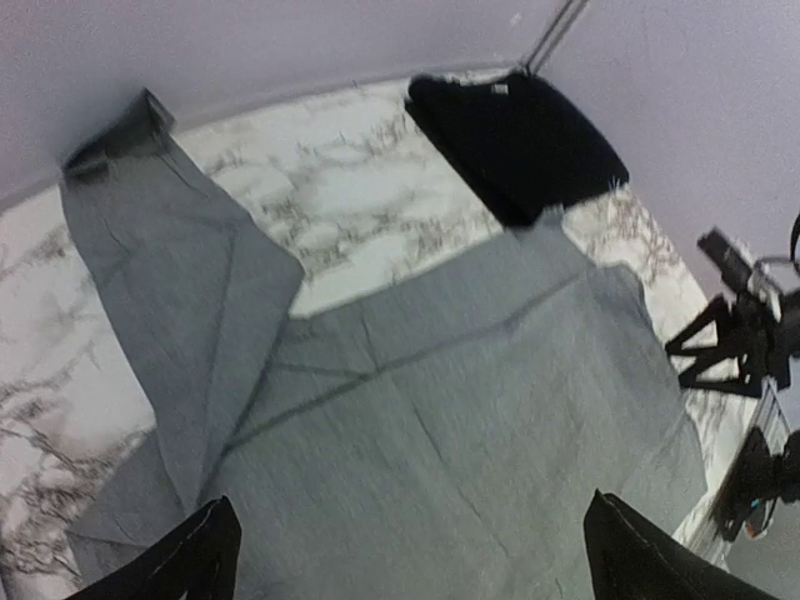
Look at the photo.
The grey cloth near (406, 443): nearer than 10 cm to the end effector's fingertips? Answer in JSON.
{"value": false}
